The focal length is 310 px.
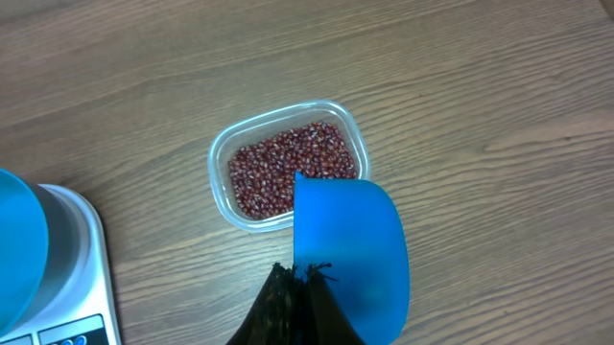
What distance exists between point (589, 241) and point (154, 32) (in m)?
0.620

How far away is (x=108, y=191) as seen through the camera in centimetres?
38.1

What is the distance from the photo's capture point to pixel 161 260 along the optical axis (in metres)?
0.363

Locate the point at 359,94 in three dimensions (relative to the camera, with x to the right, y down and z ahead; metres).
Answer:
(0.073, -0.101, 0.411)

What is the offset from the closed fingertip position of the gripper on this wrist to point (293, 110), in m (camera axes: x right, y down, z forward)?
(-0.012, -0.099, 0.235)

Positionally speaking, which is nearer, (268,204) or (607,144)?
(268,204)

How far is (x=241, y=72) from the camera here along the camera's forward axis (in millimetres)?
418

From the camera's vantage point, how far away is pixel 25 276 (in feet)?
1.076

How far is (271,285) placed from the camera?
7.8 cm

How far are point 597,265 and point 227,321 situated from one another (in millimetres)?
434

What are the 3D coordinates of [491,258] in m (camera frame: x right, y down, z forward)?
(0.221, 0.103, 0.365)

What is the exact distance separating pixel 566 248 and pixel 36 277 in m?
0.599

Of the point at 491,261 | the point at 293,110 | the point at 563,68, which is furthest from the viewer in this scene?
the point at 563,68

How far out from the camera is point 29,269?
0.329 m

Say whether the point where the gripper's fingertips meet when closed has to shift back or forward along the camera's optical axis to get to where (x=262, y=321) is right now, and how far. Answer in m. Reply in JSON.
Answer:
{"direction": "back", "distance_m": 0.034}

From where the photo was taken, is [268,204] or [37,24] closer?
[268,204]

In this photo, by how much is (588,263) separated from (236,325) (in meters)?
0.417

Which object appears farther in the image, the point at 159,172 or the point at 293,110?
the point at 159,172

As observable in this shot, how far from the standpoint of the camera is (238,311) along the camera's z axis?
1.151 feet

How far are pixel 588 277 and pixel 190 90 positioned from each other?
53.7 centimetres

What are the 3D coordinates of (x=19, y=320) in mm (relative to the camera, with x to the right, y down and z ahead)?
(-238, 125, 259)

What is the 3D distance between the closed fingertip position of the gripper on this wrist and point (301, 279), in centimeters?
1.2

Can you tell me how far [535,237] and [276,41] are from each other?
0.412 m

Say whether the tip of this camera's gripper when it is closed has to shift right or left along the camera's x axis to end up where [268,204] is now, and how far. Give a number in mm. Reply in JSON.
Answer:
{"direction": "left", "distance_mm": 38}

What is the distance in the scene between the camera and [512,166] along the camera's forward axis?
0.390 meters

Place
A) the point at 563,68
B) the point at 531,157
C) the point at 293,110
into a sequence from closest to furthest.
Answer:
the point at 293,110
the point at 531,157
the point at 563,68

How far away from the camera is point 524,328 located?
13.70 inches
